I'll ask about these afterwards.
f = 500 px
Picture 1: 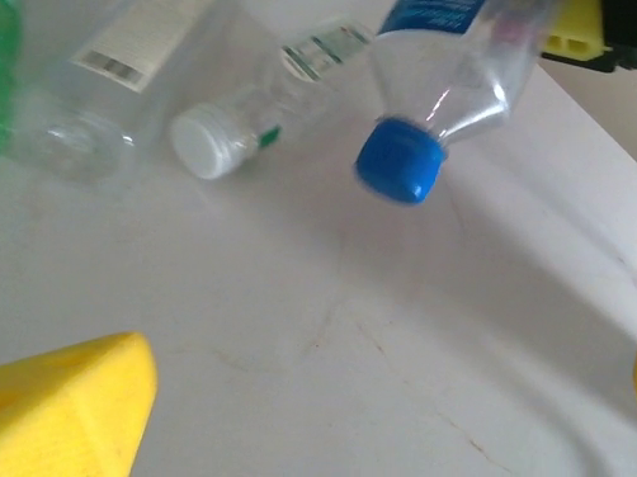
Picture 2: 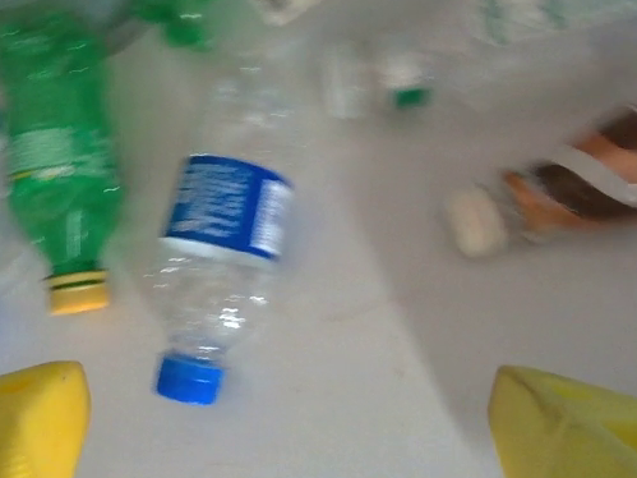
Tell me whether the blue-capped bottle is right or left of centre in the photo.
Left.
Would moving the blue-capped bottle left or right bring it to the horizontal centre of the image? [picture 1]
Left.
